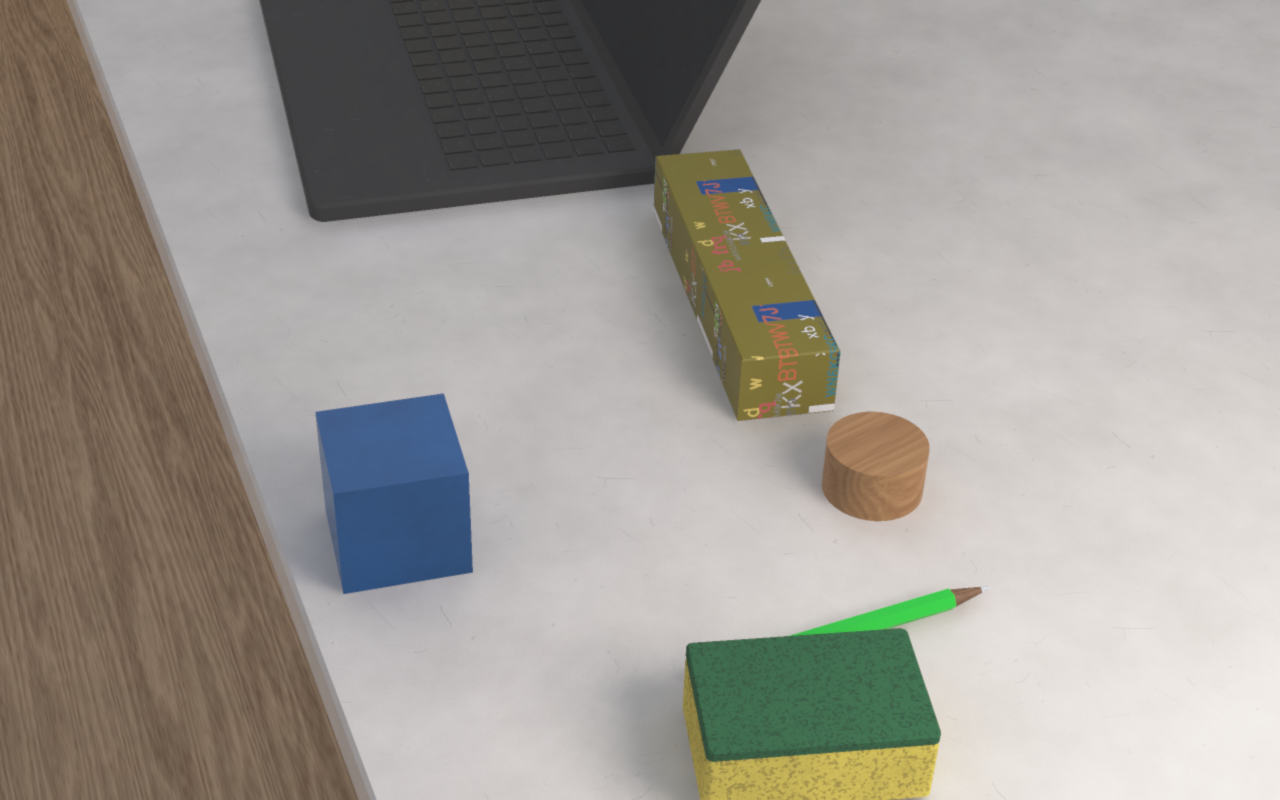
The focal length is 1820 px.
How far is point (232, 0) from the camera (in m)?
1.25
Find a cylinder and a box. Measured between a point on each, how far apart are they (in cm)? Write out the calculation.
Cylinder: at (875, 466), depth ≈ 82.7 cm
Box: at (745, 287), depth ≈ 92.1 cm
Offset across the image ≈ 10.3 cm
Depth offset = 92.1 - 82.7 = 9.4 cm
Distance = √(offset across the image² + depth offset²) = √(10.3² + 9.4²) = 13.9 cm
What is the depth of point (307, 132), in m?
1.09
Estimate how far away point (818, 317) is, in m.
0.90
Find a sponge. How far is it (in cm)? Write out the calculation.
Location: (810, 717)
Edges: (687, 728), (933, 711)
Size in the image = √((933 - 687)² + (728 - 711)²) = 247 px
Actual size ≈ 9.5 cm
Distance from the camera = focal length × actual size / size in the image = 1820 × 9.5 / 247 = 70.0 cm
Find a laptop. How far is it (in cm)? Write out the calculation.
Location: (490, 95)
Edges: (285, 111), (702, 111)
Size in the image = 702 - 285 = 417 px
Actual size ≈ 26.0 cm
Distance from the camera = focal length × actual size / size in the image = 1820 × 26.0 / 417 = 113.5 cm
